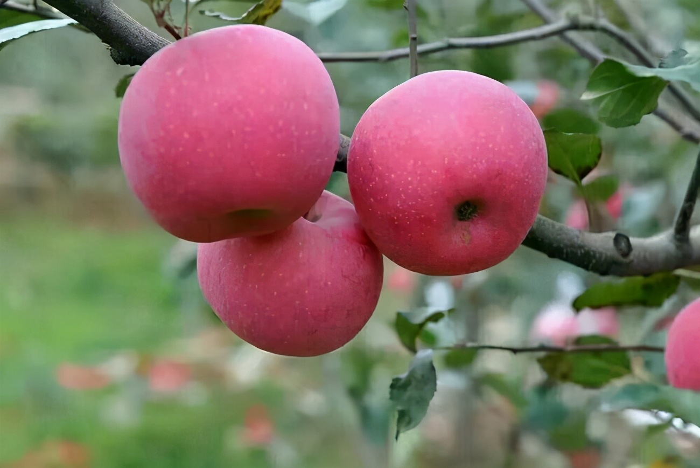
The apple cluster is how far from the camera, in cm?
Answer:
Roughly 33.6 centimeters.
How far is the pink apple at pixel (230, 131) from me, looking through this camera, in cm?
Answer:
Roughly 33.1 centimeters.
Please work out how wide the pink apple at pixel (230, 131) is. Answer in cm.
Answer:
Roughly 8.1 centimeters.
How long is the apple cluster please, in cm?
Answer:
Roughly 15.9 centimeters.
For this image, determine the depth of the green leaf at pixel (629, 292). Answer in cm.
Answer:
Roughly 49.5 centimeters.
